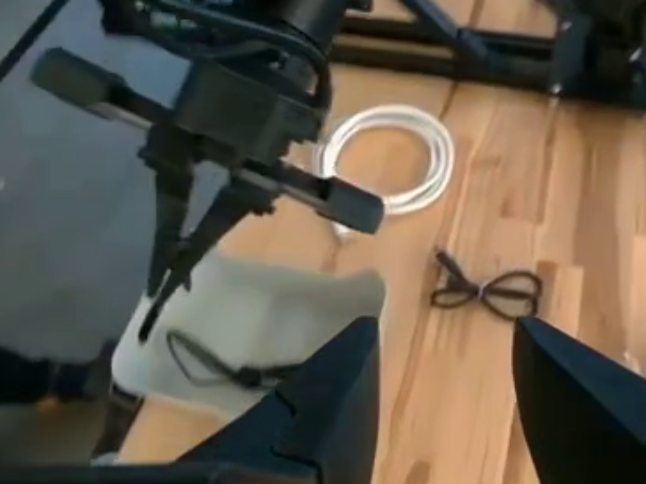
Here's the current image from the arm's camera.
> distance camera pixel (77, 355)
154.9 centimeters
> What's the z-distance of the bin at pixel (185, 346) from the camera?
53.2 centimeters
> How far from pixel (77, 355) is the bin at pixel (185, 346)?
114.8 centimeters
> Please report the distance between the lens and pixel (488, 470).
45.1 centimeters
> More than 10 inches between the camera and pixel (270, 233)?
yes
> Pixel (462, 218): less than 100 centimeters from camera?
yes
